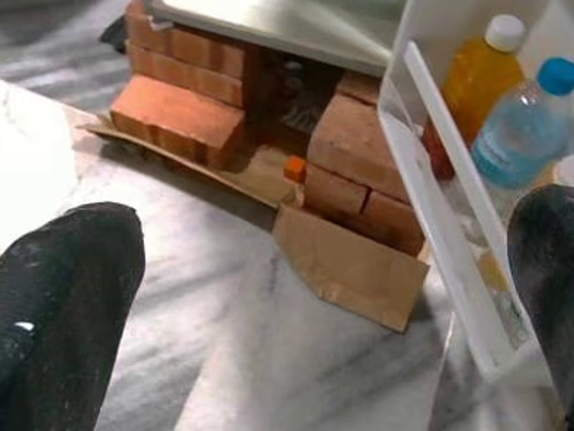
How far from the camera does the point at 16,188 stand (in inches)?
35.99

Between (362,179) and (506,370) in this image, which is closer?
(506,370)

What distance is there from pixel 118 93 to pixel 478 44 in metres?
0.695

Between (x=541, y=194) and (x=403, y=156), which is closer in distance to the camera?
(x=541, y=194)

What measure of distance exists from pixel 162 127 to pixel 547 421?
27.02 inches

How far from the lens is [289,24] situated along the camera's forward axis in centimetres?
79.9

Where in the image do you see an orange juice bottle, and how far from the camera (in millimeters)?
[474,86], 497 millimeters

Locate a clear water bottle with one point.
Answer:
[523,134]

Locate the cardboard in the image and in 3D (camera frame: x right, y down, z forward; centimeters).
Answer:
(352, 270), at (9.3, 7.8, 83.6)

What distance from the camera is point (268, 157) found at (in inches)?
37.88

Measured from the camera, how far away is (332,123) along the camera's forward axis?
788 millimetres

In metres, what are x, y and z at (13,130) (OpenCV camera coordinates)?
(-0.453, -0.141, 0.968)

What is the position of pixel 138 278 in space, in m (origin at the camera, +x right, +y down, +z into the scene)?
(-0.027, 0.011, 0.106)

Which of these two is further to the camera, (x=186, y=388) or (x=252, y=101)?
(x=252, y=101)

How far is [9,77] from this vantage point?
1022 mm

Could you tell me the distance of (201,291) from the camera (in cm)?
85.4

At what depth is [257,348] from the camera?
817mm

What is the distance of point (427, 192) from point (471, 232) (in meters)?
0.077

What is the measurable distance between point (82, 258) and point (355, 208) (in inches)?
30.53

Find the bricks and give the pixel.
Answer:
(183,98)

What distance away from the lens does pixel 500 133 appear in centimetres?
46.7
